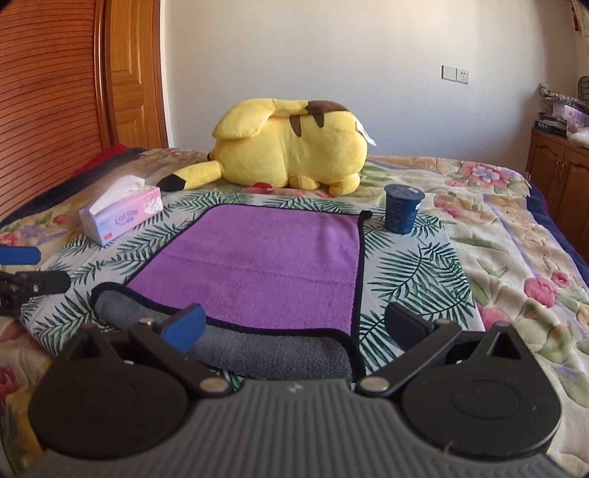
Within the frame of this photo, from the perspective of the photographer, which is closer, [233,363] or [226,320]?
[233,363]

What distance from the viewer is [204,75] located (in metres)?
1.505

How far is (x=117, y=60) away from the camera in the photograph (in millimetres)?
1109

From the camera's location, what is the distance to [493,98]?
1118 millimetres

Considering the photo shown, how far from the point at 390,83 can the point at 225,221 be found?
136.3cm

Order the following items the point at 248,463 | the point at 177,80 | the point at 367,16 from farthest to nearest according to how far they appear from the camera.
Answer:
the point at 177,80, the point at 367,16, the point at 248,463

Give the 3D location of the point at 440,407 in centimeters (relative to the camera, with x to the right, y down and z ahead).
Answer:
(3.1, 3.5, 4.4)

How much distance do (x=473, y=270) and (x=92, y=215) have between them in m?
0.623

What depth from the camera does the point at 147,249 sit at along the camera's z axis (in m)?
0.379

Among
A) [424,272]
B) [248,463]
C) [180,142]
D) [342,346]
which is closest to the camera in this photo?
[248,463]

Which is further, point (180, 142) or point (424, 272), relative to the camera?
point (180, 142)

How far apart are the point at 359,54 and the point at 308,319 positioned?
5.036ft

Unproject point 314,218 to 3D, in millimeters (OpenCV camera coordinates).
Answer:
(31, -38, 457)

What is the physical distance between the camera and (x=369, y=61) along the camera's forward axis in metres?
1.254

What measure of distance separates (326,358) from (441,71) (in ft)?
5.341

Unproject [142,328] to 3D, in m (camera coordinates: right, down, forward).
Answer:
(-0.053, 0.030, 0.080)

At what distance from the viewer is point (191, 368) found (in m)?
0.062

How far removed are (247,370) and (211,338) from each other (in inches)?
1.92

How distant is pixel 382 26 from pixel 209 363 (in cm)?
168.2

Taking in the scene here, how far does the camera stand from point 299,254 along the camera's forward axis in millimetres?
363

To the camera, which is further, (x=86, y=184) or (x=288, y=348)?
(x=86, y=184)

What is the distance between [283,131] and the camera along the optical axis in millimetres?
609

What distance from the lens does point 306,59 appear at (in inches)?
52.40
